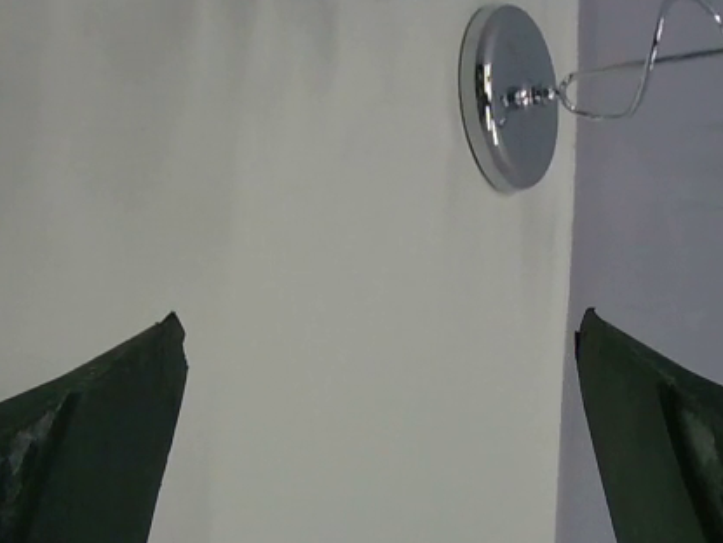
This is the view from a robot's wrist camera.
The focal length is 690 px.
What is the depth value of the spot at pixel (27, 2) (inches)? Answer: 9.5
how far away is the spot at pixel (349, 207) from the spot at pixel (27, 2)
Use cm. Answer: 19.1
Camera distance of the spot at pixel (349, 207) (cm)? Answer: 38.7
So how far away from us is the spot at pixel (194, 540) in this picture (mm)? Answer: 302
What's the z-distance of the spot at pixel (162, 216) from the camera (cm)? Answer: 28.8
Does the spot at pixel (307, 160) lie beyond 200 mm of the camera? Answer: yes
